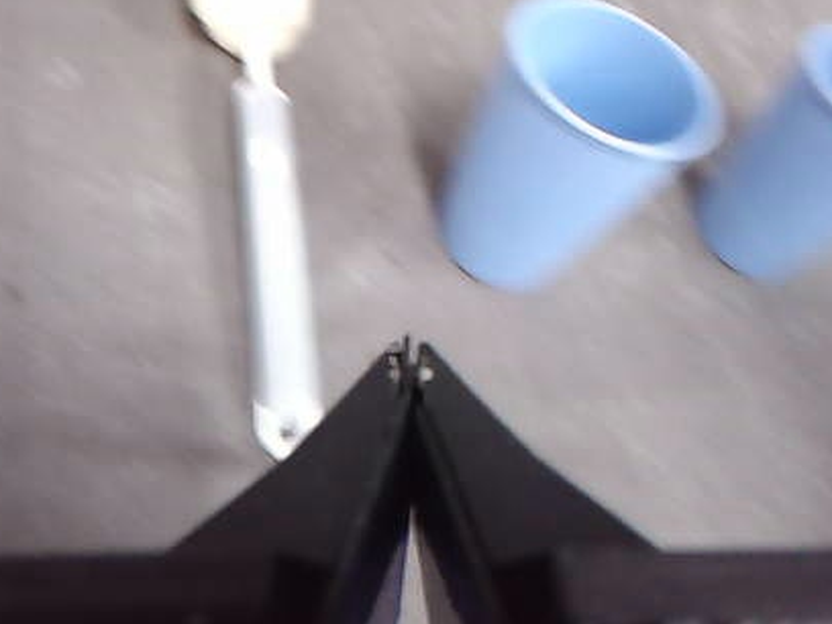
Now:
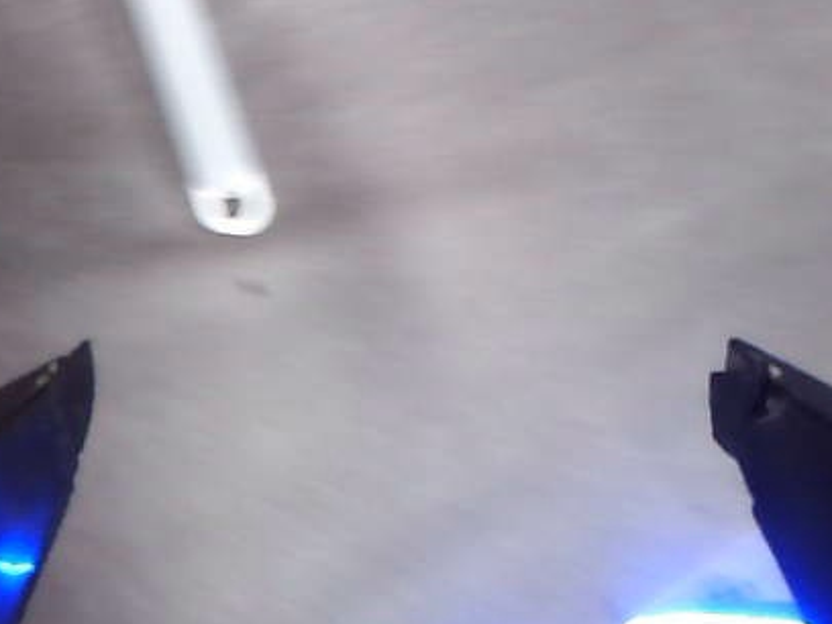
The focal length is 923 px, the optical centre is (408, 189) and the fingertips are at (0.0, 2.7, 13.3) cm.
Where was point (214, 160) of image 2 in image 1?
[284, 387]
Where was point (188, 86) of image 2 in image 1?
[278, 321]
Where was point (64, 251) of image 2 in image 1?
[130, 441]
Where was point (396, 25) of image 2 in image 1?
[465, 318]
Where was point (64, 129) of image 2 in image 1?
[160, 339]
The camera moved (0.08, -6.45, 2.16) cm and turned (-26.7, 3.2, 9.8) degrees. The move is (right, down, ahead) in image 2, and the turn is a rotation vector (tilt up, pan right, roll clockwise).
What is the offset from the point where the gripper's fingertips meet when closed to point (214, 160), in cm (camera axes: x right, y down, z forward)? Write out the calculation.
Match in image 1: (284, 387)
Lens distortion: small
Corrected for the turn = (284, 387) rotated by (26.7, -3.2, -9.8) degrees = (228, -26)
Parallax in y = -26 - 160 = -186 px
Pixels from centre = -26 - 189 = -215 px
Depth = (focal length · move down - pixels from centre · move ahead) / parallax = (923 · (-6.45) - (-215) · 2.16) / (-186) = (-5953.35 - (-464.4)) / (-186) = -5488.95 / (-186) = 29.5 cm
Right of the camera = (x - centre x) · depth / focal length = (214 - 408) · 29.5 / 923 = -6.2 cm
Down from the camera = (y - centre y) · depth / focal length = (160 - 189) · 29.5 / 923 = -0.9 cm
From the fingertips = (right, down, depth) - fingertips = (-6.2, -0.9, 29.5) - (0.0, 2.7, 13.3) = (-6.2, -3.6, 16.2) cm
Would closing now pinch that exact spot? no
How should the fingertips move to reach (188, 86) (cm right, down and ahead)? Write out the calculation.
Match in image 1: (278, 321)
Lens distortion: small
Corrected for the turn = (278, 321) rotated by (26.7, -3.2, -9.8) degrees = (205, -93)
Parallax in y = -93 - 86 = -179 px
Pixels from centre = -93 - 189 = -282 px
Depth = (focal length · move down - pixels from centre · move ahead) / parallax = (923 · (-6.45) - (-282) · 2.16) / (-179) = (-5953.35 - (-609.12)) / (-179) = -5344.23 / (-179) = 29.9 cm
Right of the camera = (x - centre x) · depth / focal length = (188 - 408) · 29.9 / 923 = -7.1 cm
Down from the camera = (y - centre y) · depth / focal length = (86 - 189) · 29.9 / 923 = -3.3 cm
From the fingertips = (right, down, depth) - fingertips = (-7.1, -3.3, 29.9) - (0.0, 2.7, 13.3) = (-7.1, -6.0, 16.6) cm
Would closing now pinch that exact spot? no
